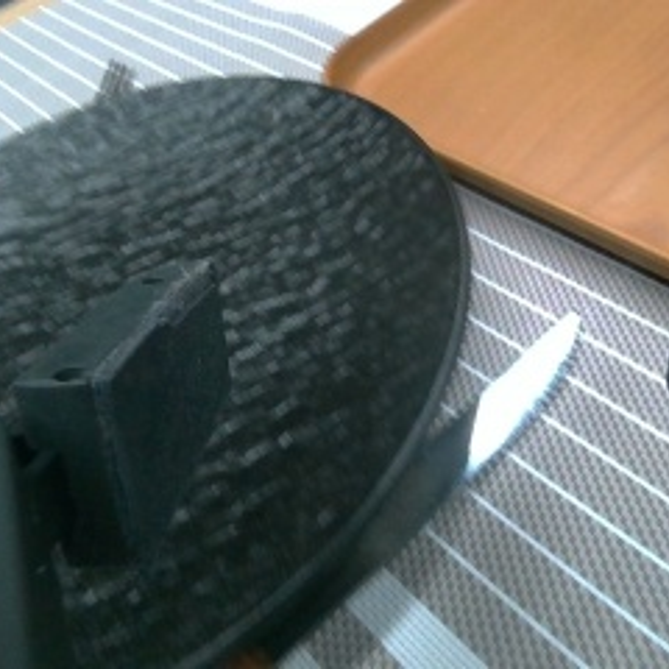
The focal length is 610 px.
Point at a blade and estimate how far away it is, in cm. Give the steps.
Position in the image: (514, 394)
Endpoints: (498, 378), (533, 406)
Size in pixels = √((533 − 498)² + (406 − 378)²) = 45 px
Physical size ≈ 1.1 cm
Distance from the camera = focal length × physical size / size in pixels = 610 × 1.1 / 45 = 14.9 cm
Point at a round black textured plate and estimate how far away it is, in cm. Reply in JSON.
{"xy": [260, 174], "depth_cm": 19.8}
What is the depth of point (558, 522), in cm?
13.0
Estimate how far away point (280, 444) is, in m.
0.138
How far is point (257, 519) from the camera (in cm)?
12.6
